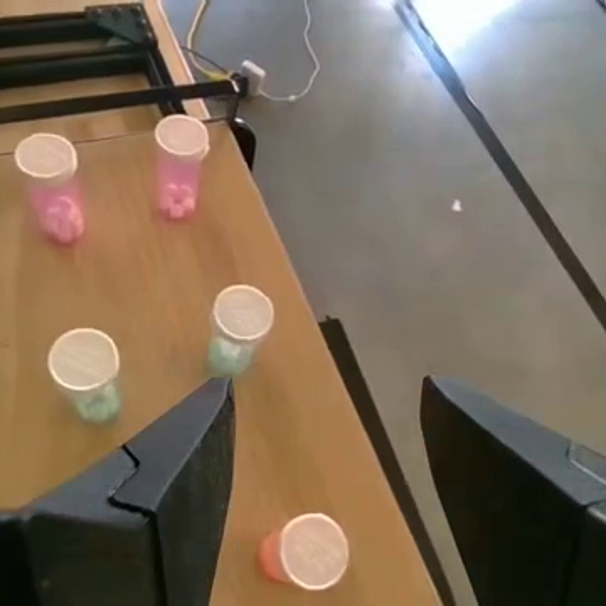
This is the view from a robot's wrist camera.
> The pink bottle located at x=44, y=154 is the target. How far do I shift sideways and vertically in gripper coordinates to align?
left 4.8 inches, up 1.3 inches
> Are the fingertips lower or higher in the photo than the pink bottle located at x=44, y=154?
lower
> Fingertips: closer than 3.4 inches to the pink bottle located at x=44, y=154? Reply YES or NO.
NO
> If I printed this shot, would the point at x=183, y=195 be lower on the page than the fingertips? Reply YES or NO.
NO
